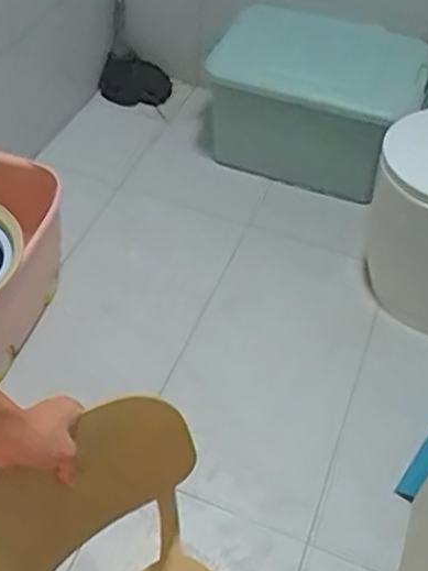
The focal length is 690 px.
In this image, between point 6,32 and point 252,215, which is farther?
point 252,215

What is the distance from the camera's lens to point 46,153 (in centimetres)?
183.4

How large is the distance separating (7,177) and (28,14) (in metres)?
0.375

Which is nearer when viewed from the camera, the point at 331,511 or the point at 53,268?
the point at 53,268

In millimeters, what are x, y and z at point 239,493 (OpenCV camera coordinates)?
(48, 399, 1334)

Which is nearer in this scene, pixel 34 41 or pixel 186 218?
pixel 34 41

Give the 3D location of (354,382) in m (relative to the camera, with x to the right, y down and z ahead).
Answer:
(0.335, 0.231, 1.665)

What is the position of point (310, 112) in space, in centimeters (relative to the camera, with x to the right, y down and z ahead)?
(22.8, -40.8, 164.3)

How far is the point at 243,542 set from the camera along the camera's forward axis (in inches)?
51.87

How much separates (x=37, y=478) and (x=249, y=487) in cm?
74.6

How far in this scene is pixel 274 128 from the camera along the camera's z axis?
1672 mm

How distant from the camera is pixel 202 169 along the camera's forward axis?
5.852 ft

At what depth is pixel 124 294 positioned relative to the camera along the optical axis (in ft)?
5.793

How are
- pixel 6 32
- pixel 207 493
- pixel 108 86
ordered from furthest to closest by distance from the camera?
1. pixel 108 86
2. pixel 6 32
3. pixel 207 493

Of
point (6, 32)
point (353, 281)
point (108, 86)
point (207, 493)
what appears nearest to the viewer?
point (207, 493)

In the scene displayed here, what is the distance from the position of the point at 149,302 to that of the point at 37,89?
1.889ft

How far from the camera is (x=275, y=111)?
1651mm

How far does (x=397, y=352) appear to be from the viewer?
1633mm

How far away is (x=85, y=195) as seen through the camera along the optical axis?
1.842 m

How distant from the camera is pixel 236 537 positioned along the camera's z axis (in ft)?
4.346

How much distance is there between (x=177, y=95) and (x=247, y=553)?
1.147m

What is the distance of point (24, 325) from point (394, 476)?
86.6 centimetres

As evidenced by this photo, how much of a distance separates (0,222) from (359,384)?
2.924ft
